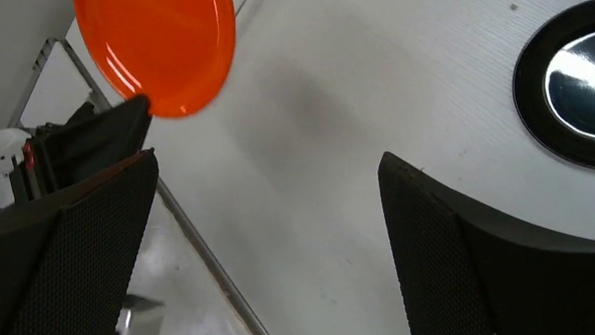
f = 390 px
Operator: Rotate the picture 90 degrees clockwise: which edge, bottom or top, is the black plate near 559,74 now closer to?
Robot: bottom
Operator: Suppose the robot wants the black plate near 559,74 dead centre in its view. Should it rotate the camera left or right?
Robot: right
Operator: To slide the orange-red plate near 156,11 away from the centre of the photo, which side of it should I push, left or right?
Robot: right
